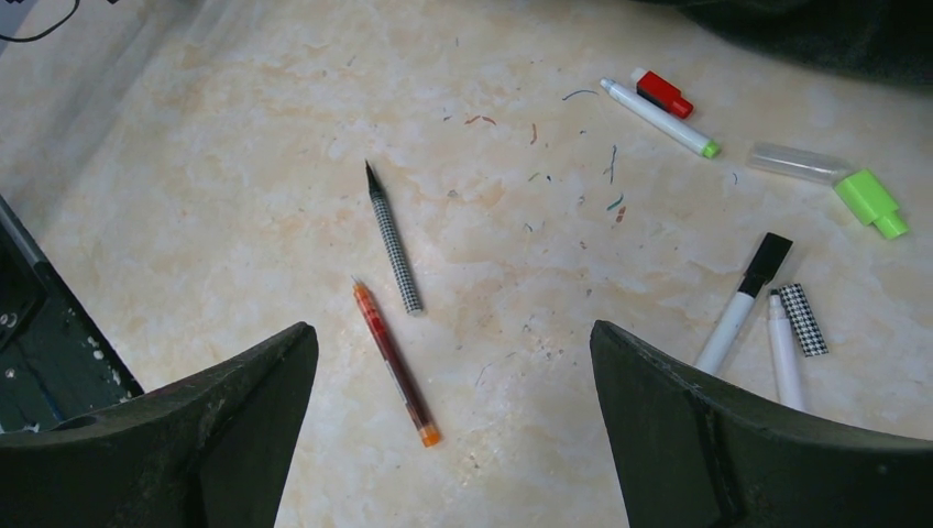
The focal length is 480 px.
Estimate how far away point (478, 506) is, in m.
0.267
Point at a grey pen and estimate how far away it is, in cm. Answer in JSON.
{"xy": [377, 195], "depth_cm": 33.1}
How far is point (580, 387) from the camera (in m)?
0.263
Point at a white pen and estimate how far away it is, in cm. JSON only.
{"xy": [704, 147], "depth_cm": 26.1}
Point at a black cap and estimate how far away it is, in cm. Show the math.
Location: (772, 252)
Edge pixels: (749, 294), (780, 237)
Size in pixels = √((780 - 749)² + (294 - 237)²) = 65 px
Physical size ≈ 3.2 cm
Depth = focal length · physical size / size in pixels = 480 · 3.2 / 65 = 23.6 cm
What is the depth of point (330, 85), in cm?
38.1
